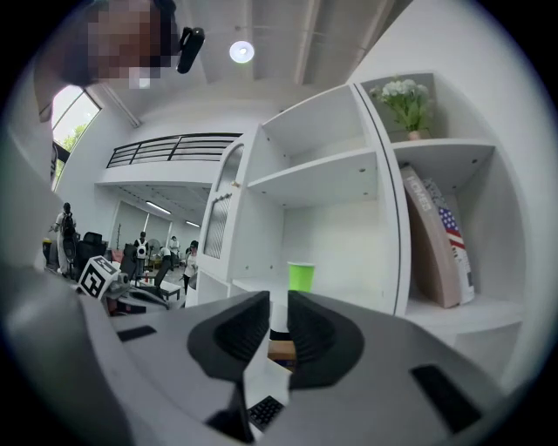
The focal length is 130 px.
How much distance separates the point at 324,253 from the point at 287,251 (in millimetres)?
167

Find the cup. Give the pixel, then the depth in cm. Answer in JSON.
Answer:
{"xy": [302, 276], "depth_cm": 29.5}

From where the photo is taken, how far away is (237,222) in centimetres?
41.3

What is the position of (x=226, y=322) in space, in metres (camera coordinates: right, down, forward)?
(-0.029, 0.054, 0.058)

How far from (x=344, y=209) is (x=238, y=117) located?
3496mm

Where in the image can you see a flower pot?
(404, 95)

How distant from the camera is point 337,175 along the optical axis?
0.313 metres

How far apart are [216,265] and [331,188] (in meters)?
0.455

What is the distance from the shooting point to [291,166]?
672 millimetres

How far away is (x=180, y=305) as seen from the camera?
1.067 metres

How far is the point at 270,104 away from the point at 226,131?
1.378 m

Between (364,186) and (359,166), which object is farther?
(364,186)

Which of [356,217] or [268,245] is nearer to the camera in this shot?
[356,217]

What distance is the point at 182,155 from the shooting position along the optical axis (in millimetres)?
2325

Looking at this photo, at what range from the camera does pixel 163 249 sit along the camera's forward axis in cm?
497.7

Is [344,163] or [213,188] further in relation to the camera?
[213,188]

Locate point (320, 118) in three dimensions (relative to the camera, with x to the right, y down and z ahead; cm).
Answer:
(16.3, -42.0, 43.9)

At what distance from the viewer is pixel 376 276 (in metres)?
0.342

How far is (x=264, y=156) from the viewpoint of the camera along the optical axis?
1.728 feet
